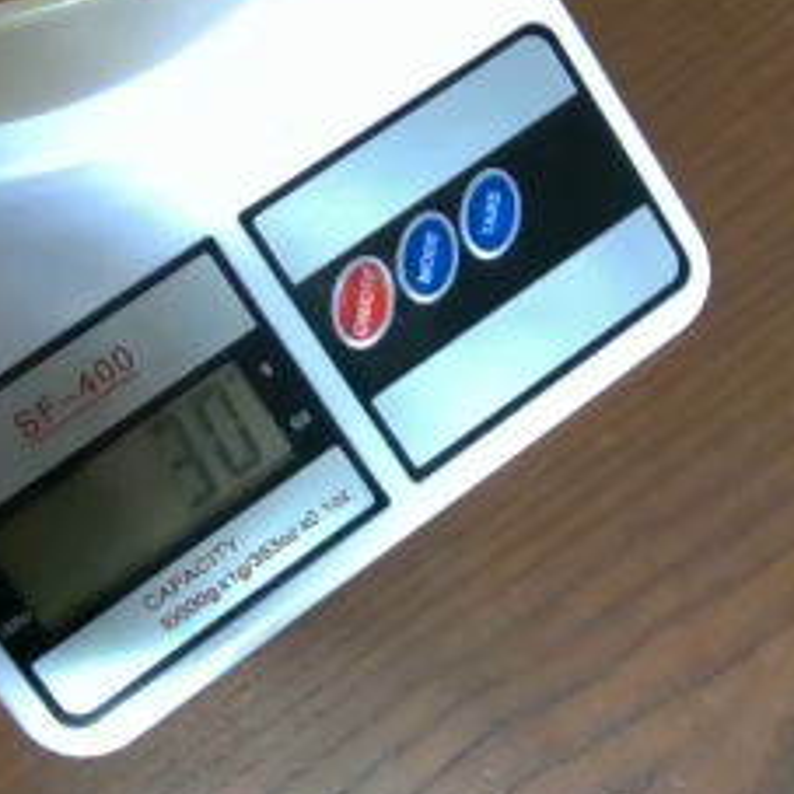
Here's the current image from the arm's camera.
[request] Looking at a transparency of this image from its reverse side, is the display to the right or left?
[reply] right
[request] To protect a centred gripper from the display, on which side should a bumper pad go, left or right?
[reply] left
